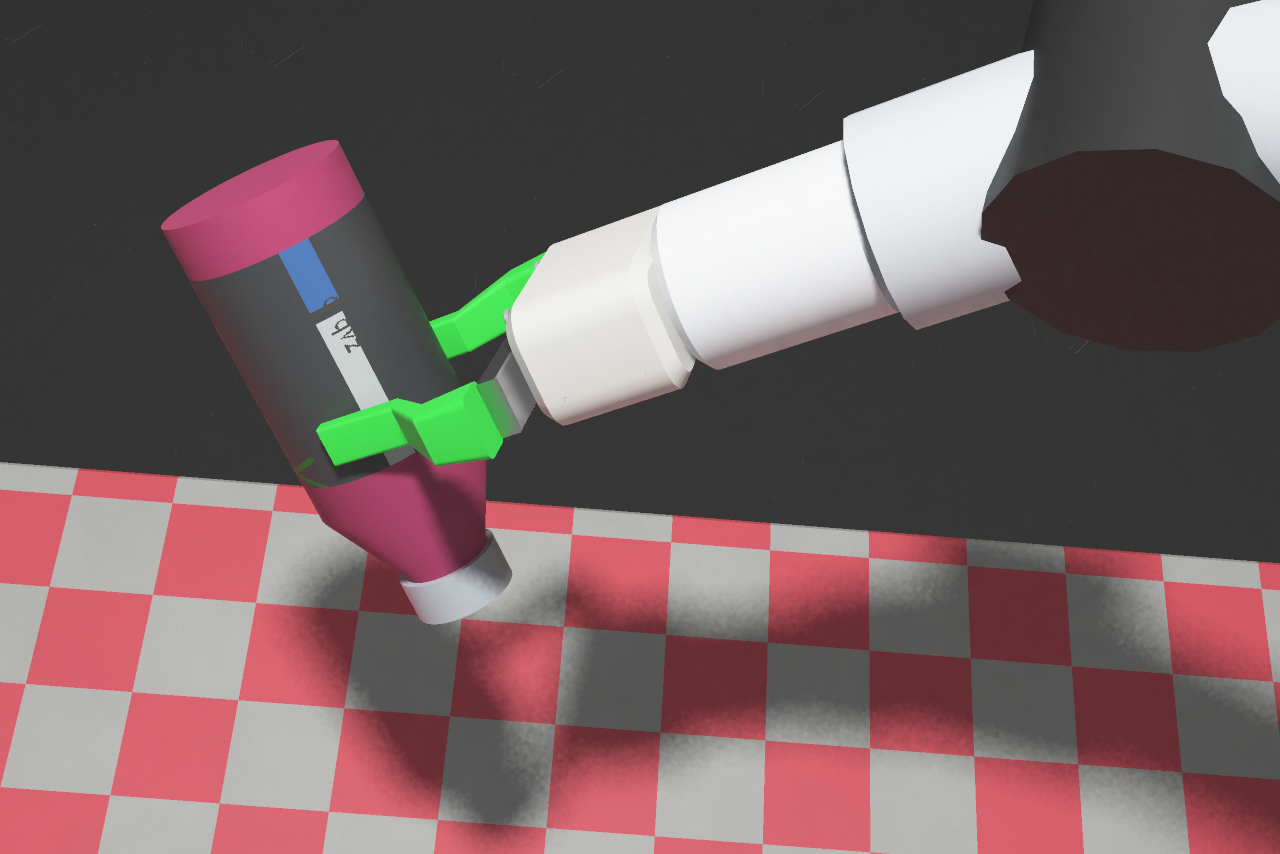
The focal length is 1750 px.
Question: the depth at the bottle at pixel <339, 356>?
Answer: 17.9 in

Question: Who is nearer to the camera, the point at <605, 3> or the point at <591, 391>?
Answer: The point at <591, 391>

Question: Along the viewing direction, how far away is the point at <198, 182>?
Answer: 75.9 in

Question: 40 in: is the point at <1256, 386> farther than that from the camera? Write 1 for yes and 0 for no.
Answer: 1

Question: What's the range from the camera to the point at <579, 317>?
Answer: 16.9 in

Question: Okay, how far behind the point at <342, 308> does the point at <968, 63> sit?
Answer: 63.9 in

Question: The bottle at pixel <339, 356> to the point at <605, 3>, how far?
Answer: 67.2 in

Question: Find the real distance, not the image one, between the point at <198, 182> and the point at <968, 63>.
Answer: 35.6 in

